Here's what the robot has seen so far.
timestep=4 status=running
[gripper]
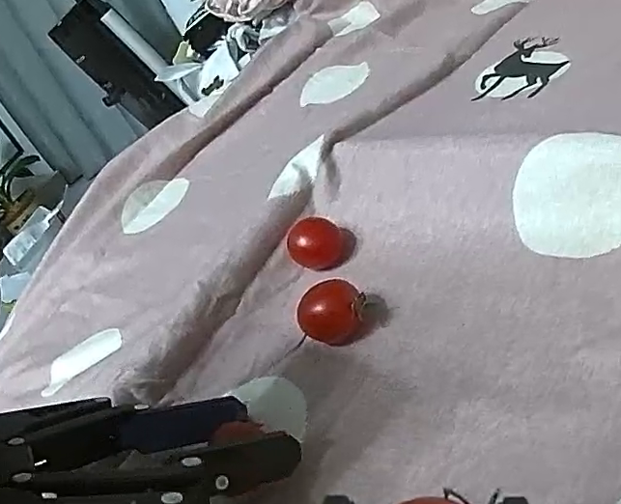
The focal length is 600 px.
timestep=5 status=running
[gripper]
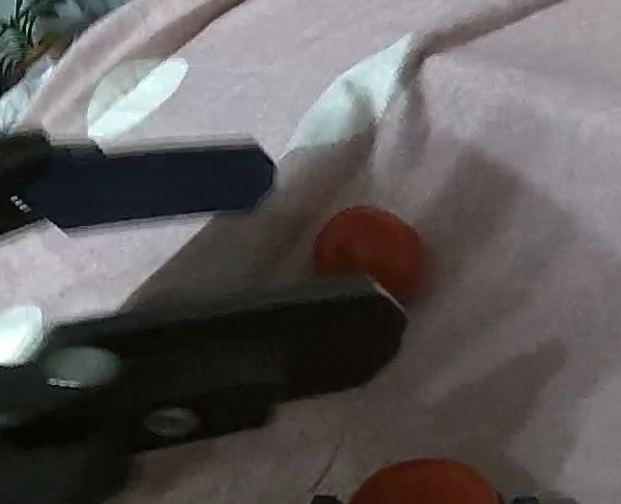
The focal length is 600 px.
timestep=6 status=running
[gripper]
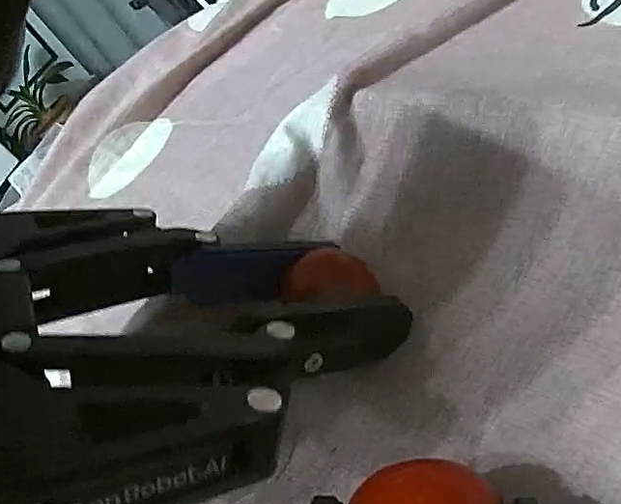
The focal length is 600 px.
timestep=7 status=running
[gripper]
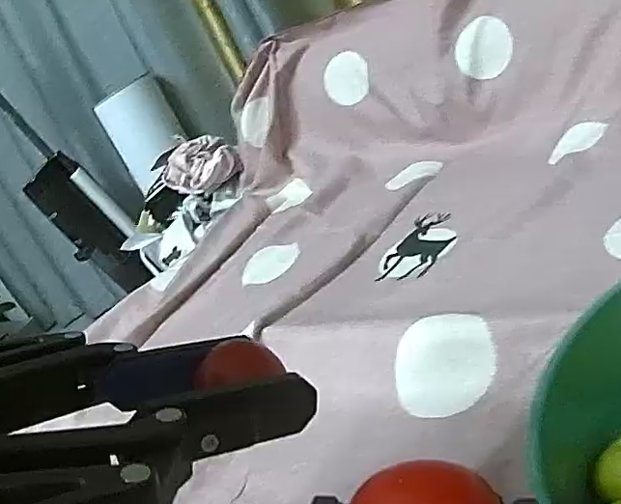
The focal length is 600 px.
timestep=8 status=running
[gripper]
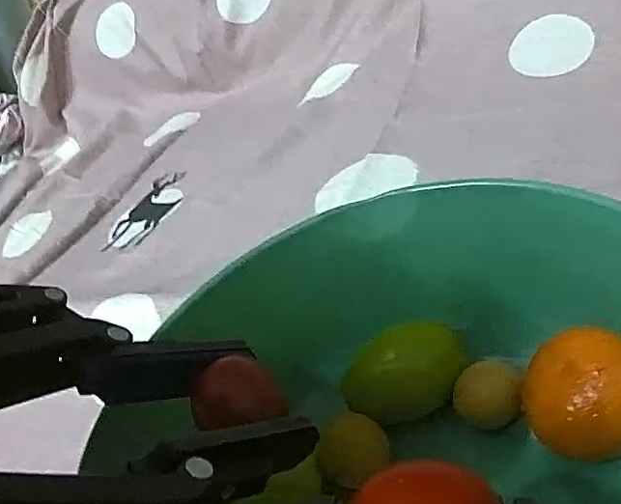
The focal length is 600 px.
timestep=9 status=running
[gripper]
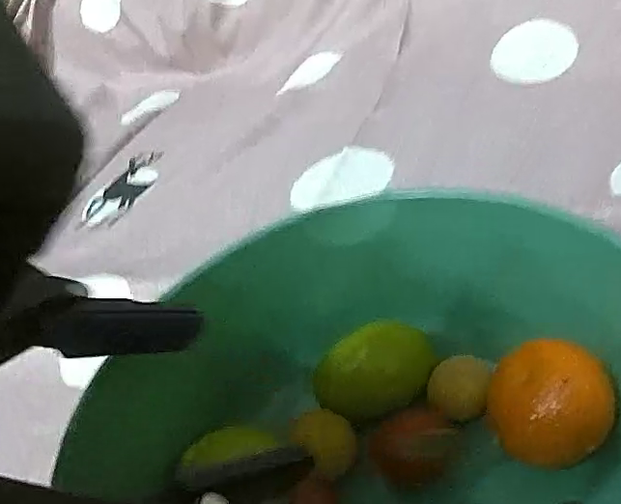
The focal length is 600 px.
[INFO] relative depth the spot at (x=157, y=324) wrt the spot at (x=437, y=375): -3.4 cm
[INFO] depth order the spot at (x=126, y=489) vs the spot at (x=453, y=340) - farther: the spot at (x=453, y=340)
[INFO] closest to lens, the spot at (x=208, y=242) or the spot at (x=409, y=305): the spot at (x=409, y=305)
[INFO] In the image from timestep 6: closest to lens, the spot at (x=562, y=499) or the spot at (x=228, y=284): the spot at (x=562, y=499)
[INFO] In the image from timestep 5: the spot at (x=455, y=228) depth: 17.0 cm
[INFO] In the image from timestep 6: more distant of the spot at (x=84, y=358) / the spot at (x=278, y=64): the spot at (x=278, y=64)
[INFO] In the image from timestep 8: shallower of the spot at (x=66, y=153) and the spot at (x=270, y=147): the spot at (x=270, y=147)
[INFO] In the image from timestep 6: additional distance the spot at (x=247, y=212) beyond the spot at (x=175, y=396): 9.9 cm
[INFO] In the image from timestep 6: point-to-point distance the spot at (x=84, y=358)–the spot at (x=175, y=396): 2.2 cm
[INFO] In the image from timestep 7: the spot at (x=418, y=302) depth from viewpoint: 42.6 cm
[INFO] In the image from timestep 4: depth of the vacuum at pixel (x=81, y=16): 132.5 cm
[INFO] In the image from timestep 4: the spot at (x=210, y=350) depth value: 31.0 cm
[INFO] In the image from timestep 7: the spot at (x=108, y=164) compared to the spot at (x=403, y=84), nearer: the spot at (x=403, y=84)
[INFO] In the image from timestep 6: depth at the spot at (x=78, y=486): 8.8 cm
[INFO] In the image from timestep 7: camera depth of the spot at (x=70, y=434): 13.0 cm
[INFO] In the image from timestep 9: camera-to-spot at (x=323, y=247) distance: 23.4 cm
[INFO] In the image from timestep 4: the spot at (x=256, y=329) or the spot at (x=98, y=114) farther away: the spot at (x=98, y=114)
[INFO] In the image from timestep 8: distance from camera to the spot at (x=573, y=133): 34.4 cm
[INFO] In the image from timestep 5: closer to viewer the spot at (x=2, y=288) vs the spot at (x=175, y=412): the spot at (x=175, y=412)
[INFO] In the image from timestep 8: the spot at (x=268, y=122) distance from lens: 52.7 cm
